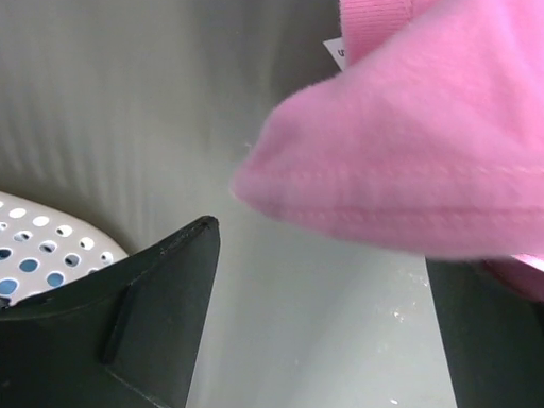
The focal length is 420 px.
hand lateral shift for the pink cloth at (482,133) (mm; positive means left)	-35
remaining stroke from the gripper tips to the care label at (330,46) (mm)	38
